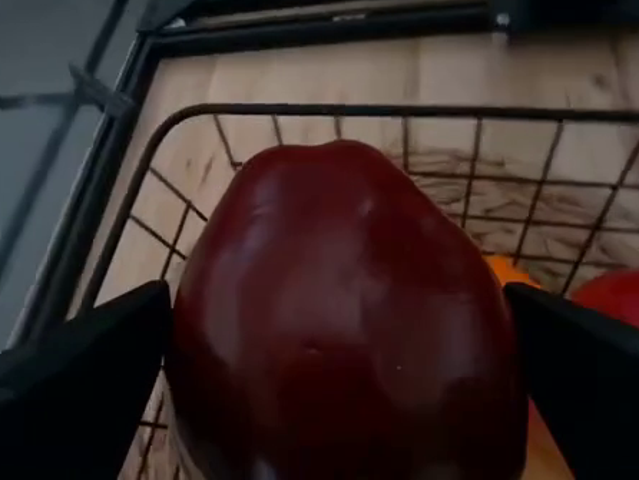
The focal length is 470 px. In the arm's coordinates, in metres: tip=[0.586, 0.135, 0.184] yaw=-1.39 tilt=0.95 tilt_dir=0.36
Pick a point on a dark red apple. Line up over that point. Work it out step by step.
Dark red apple: pixel (343, 315)
Going straight down, the gripper lands at: (345, 308)
Offset right in the picture: about 0.004 m
Offset up in the picture: about -0.013 m
Picture right, in the arm's axes = (cos(yaw), sin(yaw)) = (cos(-1.39), sin(-1.39)) = (0.180, -0.984)
Picture up, in the arm's axes = (-sin(yaw), cos(yaw)) = (0.984, 0.180)
Move = offset right * picture right + offset up * picture up = 0.004 * (0.180, -0.984) + (-0.013) * (0.984, 0.180) = (-0.012, -0.006) m
Target = tip + move = (0.586, 0.135) + (-0.012, -0.006) = (0.574, 0.129) m
Distance to move = sqrt((-0.012)^2 + (-0.006)^2) = 0.013 m
Already lined up (within 0.02 m)? 0.013 < 0.02, so yes
